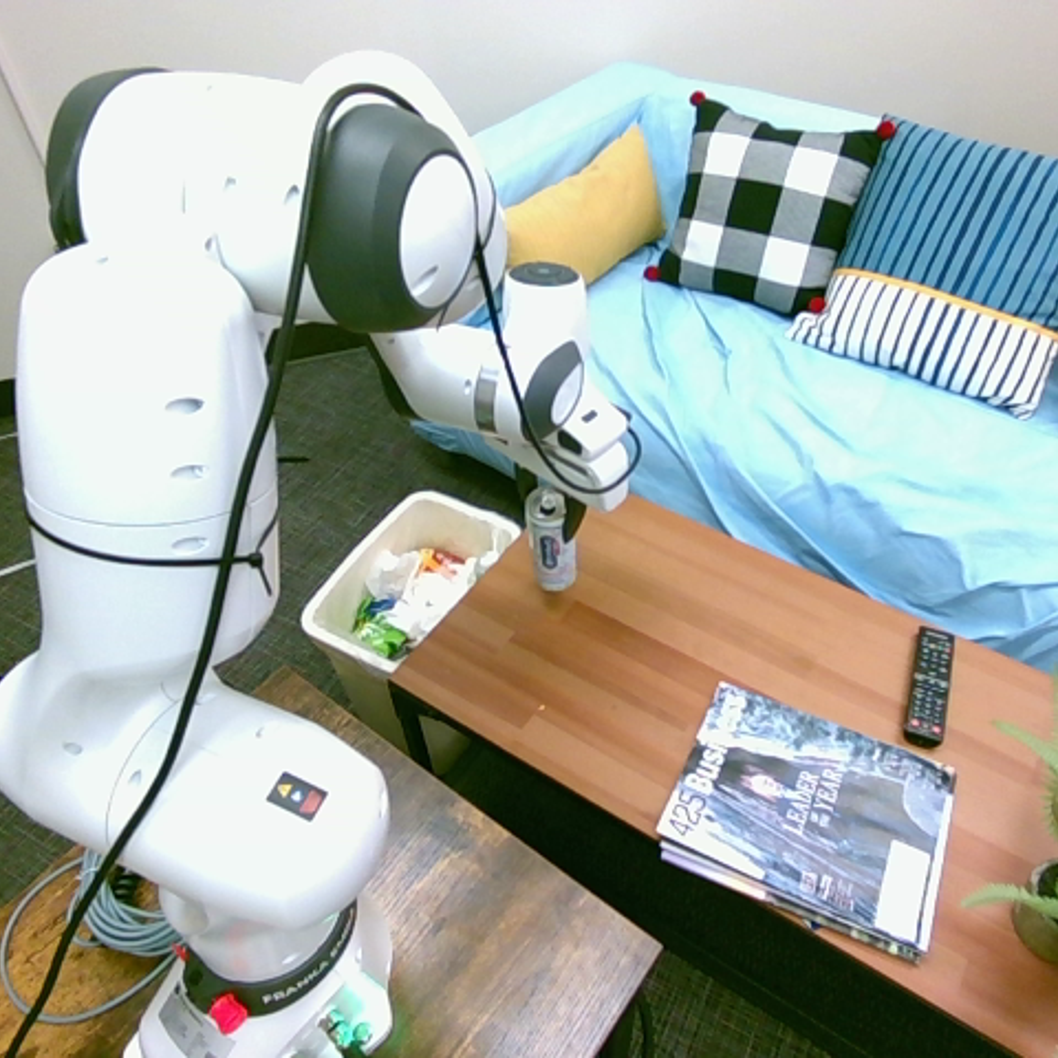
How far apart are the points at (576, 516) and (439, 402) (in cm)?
27.1
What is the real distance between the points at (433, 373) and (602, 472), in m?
0.211
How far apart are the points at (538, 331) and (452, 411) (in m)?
0.106
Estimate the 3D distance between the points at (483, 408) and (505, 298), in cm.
11.6
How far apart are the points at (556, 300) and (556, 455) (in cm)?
19.8
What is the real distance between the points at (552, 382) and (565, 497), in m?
0.237
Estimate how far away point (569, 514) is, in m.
1.013
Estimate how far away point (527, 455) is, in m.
0.993
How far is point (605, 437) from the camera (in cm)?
89.5
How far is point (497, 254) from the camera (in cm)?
58.3
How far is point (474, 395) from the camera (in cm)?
79.0
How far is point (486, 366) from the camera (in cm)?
78.4
